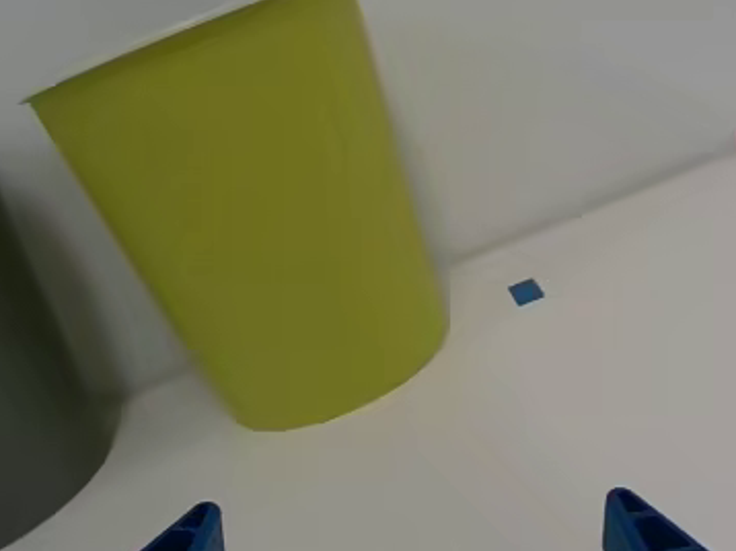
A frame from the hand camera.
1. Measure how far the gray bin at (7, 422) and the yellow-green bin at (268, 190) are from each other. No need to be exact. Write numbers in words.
Eight inches.
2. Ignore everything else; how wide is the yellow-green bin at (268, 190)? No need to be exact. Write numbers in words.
Six inches.
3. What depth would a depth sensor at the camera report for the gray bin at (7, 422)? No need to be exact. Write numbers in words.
Nineteen inches.
